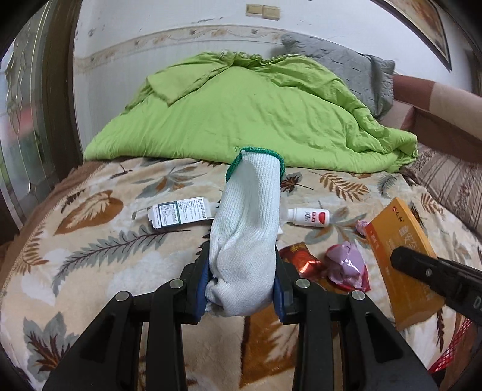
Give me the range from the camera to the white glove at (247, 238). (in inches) approximately 3.6 in
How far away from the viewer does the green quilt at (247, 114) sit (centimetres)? approximately 52.9 cm
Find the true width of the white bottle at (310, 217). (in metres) approximately 0.029 m
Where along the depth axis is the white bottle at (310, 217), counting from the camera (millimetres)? approximately 283 mm
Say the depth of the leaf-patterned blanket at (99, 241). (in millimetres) approximately 230 mm
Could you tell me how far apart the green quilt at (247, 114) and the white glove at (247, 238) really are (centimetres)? approximately 52.1 cm
